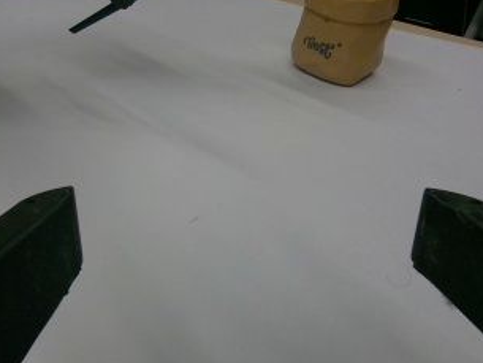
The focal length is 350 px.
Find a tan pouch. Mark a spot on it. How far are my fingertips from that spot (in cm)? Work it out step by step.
Where the fingertips would meet: at (243, 197), depth ≈ 11.2 cm
Tan pouch: at (344, 35), depth ≈ 29.1 cm
Ahead = object depth - fingertip depth = 29.1 - 11.2 = 17.9 cm
Right of the fingertips ≈ 10.0 cm
Down from the fingertips ≈ -12.6 cm
Total distance = sqrt(ahead^2 + right^2 + down^2) = sqrt(17.9^2 + 10.0^2 + (-12.6)^2) = 24.1 cm
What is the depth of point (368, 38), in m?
0.29
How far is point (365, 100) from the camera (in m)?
0.30
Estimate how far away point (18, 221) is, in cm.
6.9
